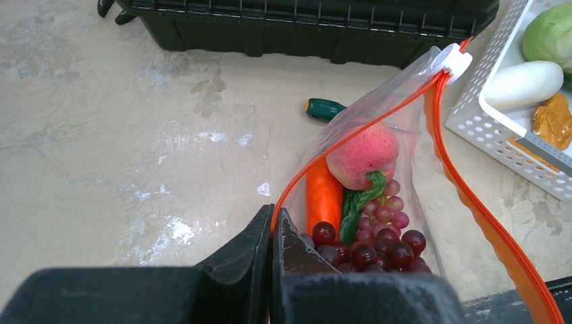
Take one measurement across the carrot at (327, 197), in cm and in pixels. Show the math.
Actual size ≈ 3.9 cm
Endpoints: (305, 197), (342, 197)
Apparent size = 342 - 305 = 37 px
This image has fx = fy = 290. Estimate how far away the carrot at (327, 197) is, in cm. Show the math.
Depth = focal length × actual size / apparent size = 290 × 3.9 / 37 = 30.6 cm
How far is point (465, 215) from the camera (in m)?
0.375
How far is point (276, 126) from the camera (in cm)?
38.6
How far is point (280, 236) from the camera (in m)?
0.099
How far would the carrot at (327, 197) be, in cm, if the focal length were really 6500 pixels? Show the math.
Depth = focal length × actual size / apparent size = 6500 × 3.9 / 37 = 685.1 cm
